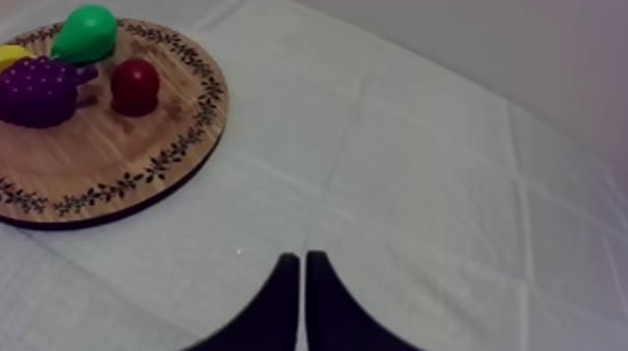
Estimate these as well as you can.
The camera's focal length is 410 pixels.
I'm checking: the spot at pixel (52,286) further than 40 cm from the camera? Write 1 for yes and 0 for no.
0
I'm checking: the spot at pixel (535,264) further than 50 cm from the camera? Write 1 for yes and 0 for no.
0
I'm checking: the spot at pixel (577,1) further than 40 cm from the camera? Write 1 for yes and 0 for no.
1
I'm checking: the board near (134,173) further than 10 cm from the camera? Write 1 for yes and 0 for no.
1
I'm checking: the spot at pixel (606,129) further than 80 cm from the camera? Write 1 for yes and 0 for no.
0
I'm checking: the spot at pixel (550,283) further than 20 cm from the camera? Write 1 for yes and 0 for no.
1
